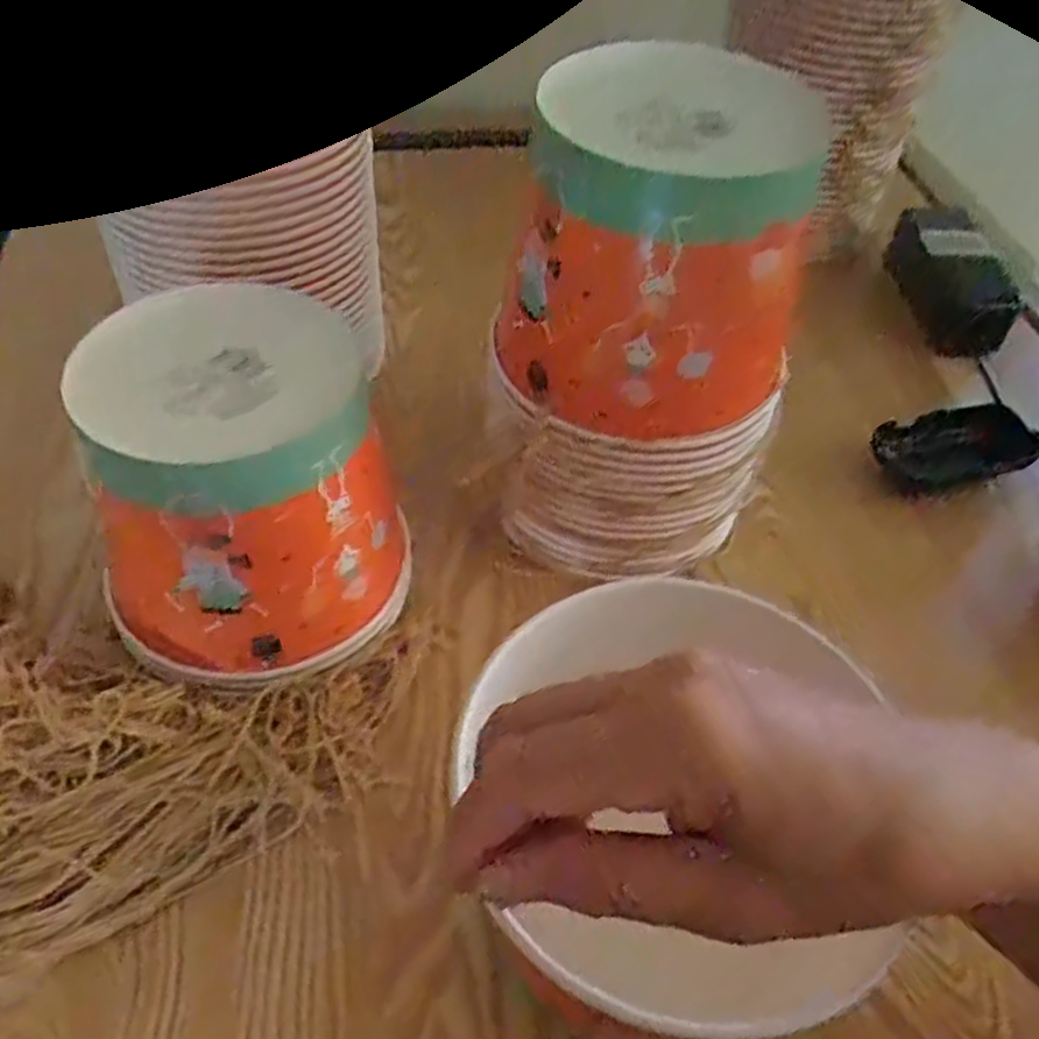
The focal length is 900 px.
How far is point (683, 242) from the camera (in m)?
0.377
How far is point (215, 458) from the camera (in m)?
0.383
